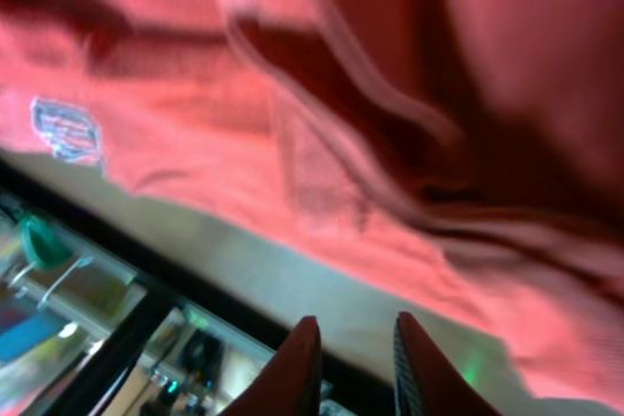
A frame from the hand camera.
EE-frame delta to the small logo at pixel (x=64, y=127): Left: 12 cm, then up: 4 cm, then forward: 8 cm
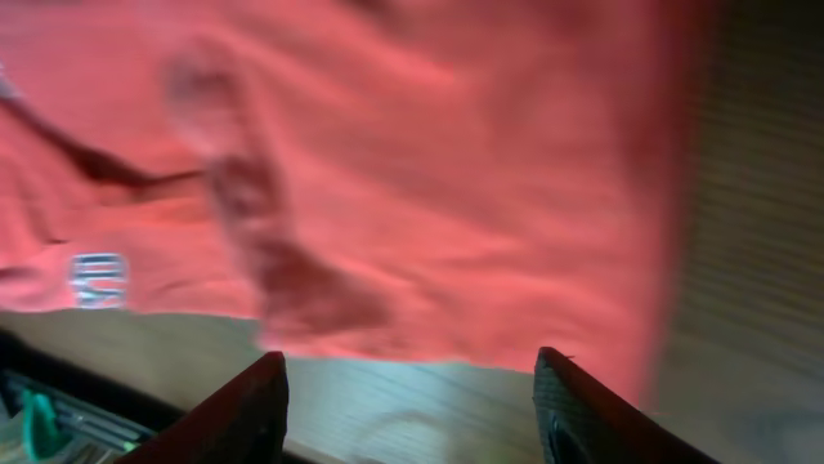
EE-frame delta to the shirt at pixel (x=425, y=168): Right: 1 cm, then up: 2 cm, then forward: 10 cm
